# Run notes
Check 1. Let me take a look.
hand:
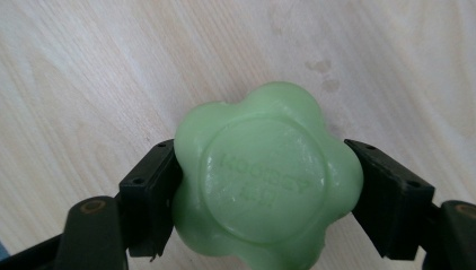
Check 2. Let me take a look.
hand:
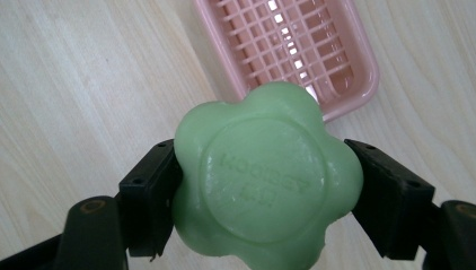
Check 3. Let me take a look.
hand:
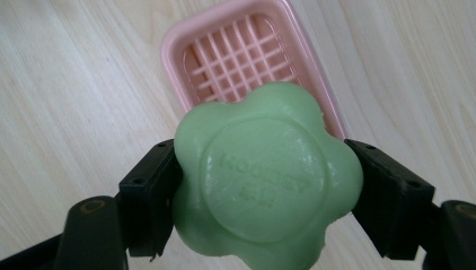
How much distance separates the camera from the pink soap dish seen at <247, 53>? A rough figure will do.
16 cm
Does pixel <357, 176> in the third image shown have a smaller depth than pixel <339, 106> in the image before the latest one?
Yes
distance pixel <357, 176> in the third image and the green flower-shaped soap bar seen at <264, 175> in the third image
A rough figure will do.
3 cm
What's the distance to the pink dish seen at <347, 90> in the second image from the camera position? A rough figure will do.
16 cm
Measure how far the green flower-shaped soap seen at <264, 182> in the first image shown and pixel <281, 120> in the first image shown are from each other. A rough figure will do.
2 cm
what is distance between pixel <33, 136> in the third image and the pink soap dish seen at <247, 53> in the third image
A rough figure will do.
16 cm
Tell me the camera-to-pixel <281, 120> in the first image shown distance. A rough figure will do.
7 cm
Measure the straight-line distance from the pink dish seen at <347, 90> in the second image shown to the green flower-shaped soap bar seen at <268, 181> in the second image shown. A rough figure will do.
11 cm
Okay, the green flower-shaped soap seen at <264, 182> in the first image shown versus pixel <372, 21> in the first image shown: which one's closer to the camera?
The green flower-shaped soap seen at <264, 182> in the first image shown
